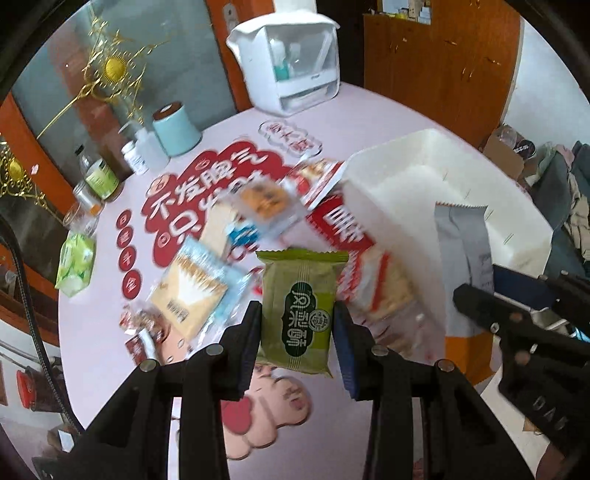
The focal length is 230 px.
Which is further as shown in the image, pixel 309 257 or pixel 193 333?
pixel 193 333

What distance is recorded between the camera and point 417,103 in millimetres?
1492

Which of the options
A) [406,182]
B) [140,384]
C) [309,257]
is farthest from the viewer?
[406,182]

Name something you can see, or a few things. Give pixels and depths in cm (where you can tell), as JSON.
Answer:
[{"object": "red-and-white printed tablecloth", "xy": [192, 192], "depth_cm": 44.5}, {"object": "red-and-white pack", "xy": [376, 281], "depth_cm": 25.5}, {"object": "green tissue-like pack", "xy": [76, 264]}, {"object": "tan cracker pack", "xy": [188, 292], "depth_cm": 29.2}, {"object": "table", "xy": [96, 332]}, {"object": "white cabinet-like box", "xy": [291, 67], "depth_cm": 46.3}]

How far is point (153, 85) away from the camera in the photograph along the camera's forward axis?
42.6 cm

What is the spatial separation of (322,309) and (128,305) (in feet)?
1.26

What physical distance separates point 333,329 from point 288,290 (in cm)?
3.2

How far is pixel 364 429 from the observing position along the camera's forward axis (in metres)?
0.20

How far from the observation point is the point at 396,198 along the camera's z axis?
366 millimetres

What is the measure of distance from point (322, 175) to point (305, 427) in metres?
0.35

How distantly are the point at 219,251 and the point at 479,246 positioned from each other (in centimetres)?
33.2

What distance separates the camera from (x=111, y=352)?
27.9 centimetres

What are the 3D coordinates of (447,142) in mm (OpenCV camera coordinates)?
(294, -206, 324)

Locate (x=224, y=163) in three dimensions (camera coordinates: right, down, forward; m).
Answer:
(-0.159, -0.200, 0.481)

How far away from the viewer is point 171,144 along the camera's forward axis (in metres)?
0.50

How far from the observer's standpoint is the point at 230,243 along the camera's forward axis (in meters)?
0.35

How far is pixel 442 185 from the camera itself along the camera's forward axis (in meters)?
0.37

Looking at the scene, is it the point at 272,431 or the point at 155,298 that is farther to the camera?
the point at 155,298
